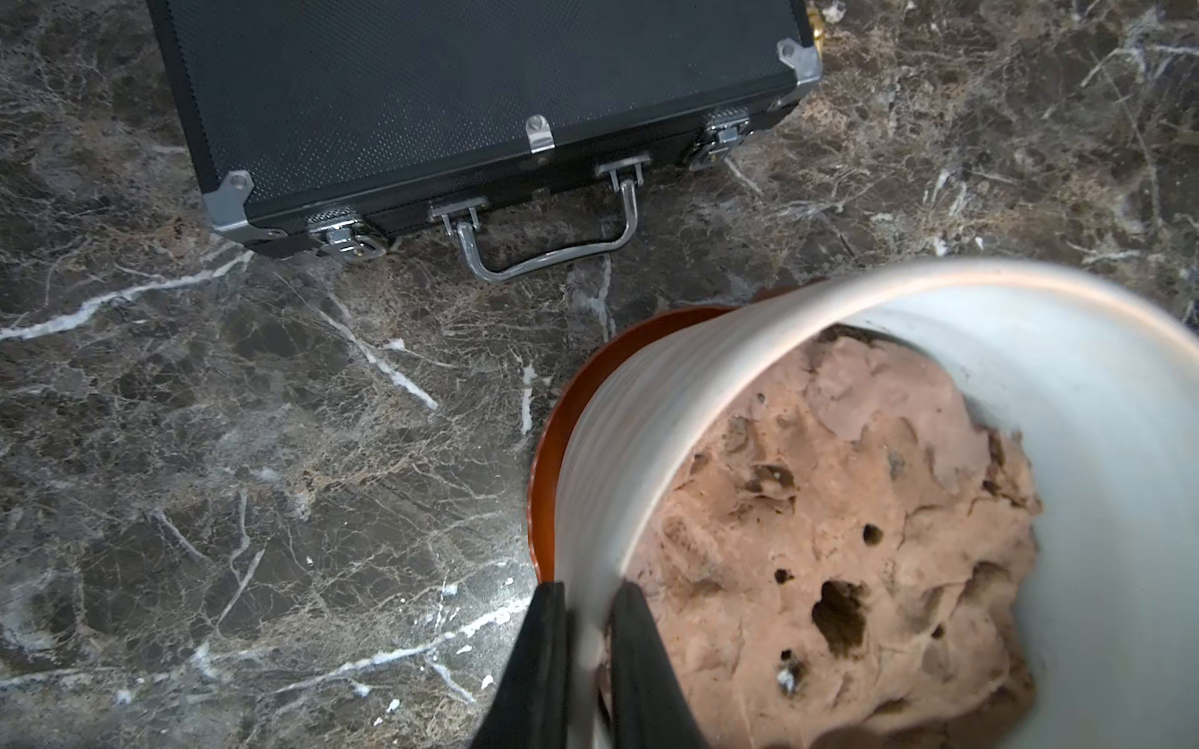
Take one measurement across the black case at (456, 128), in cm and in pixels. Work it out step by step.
Physical size ≈ 28.9 cm
Edge pixels: (183, 128), (764, 128)
Size in pixels = 764 - 183 = 581 px
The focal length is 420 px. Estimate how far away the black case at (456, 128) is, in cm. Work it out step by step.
Depth = focal length * physical size / size in pixels = 420 * 28.9 / 581 = 20.9 cm
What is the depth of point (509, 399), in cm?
25.7
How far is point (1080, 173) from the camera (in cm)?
30.1
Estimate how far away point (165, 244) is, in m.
0.237
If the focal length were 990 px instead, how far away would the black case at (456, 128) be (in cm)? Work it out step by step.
Depth = focal length * physical size / size in pixels = 990 * 28.9 / 581 = 49.2 cm
